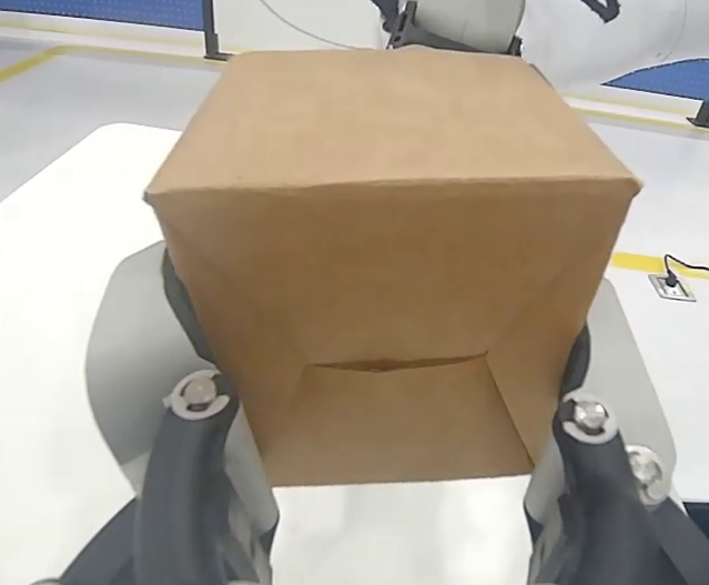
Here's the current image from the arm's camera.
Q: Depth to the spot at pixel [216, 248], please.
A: 93 millimetres
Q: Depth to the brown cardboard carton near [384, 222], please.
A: 89 millimetres
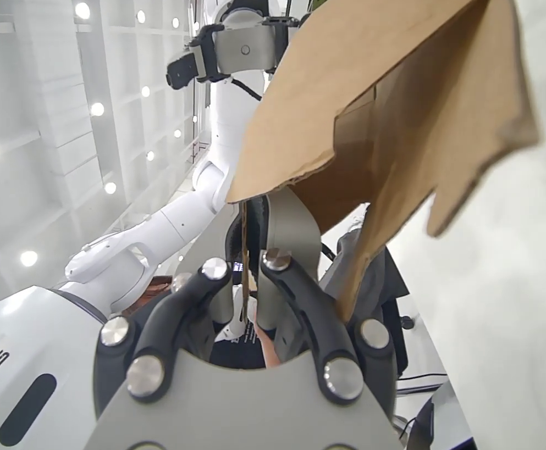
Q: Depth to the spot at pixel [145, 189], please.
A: 5102 millimetres
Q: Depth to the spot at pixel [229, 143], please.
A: 434 millimetres
